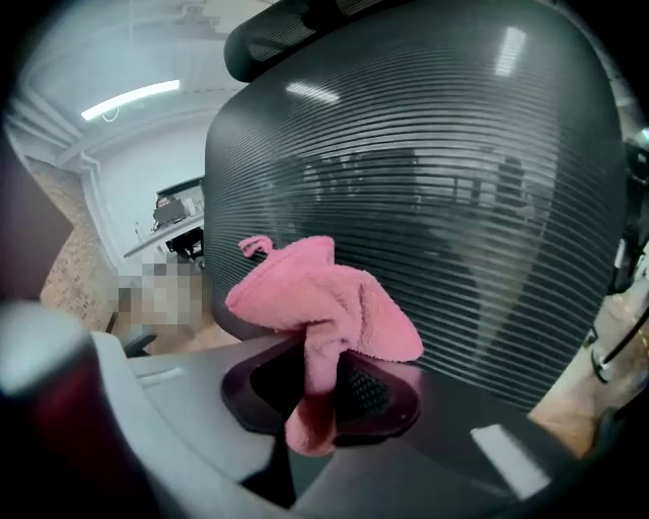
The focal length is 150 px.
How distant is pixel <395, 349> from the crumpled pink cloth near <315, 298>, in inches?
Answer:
2.1
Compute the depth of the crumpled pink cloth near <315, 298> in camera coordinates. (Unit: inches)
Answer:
3.2
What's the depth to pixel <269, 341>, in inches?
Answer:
2.8
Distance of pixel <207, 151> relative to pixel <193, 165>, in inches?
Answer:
133.5
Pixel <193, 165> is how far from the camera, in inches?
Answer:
84.0
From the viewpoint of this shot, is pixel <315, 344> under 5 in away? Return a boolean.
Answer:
true
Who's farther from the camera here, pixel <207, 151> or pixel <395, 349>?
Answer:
pixel <207, 151>
